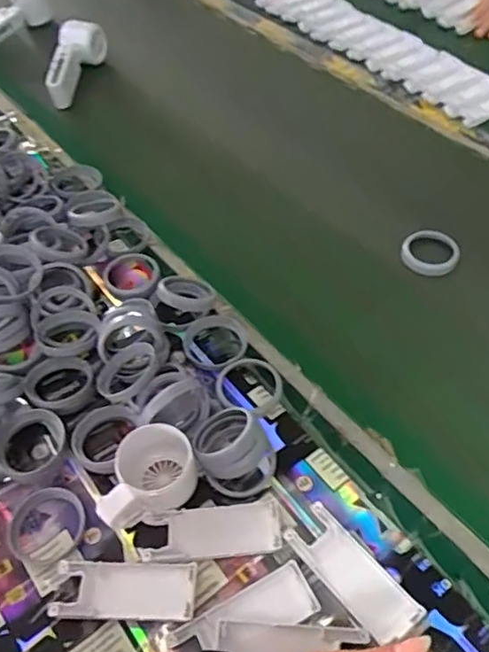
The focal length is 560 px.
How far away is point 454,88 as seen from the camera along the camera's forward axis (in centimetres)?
78.3

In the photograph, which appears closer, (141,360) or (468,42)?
(141,360)

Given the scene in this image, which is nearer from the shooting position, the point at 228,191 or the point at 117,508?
the point at 117,508

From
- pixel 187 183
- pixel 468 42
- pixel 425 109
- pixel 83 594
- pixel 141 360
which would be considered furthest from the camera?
pixel 187 183

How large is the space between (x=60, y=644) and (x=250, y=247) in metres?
0.807

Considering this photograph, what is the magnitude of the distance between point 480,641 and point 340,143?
2.777ft

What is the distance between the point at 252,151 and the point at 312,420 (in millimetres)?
692

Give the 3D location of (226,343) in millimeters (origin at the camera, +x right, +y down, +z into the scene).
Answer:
(-18, 17, 550)

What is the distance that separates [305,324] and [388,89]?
361mm

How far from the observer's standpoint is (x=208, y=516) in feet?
1.455

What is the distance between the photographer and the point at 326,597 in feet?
1.362

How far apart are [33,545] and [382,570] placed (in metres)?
0.274

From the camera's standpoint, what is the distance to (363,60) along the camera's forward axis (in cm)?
83.5

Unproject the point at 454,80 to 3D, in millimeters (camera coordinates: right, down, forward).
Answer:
(294, -343, 794)

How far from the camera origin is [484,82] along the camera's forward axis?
783mm

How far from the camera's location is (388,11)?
92.4cm

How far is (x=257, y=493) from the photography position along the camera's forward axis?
457 mm

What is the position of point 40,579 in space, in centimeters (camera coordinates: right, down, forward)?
(-15.6, 19.4, 42.7)

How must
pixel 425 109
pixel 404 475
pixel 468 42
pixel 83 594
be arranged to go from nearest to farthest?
pixel 83 594 < pixel 404 475 < pixel 425 109 < pixel 468 42

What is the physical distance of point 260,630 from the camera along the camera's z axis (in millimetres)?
386

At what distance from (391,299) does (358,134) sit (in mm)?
329

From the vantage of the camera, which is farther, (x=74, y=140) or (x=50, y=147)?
(x=74, y=140)

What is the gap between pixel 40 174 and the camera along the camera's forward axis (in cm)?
73.5
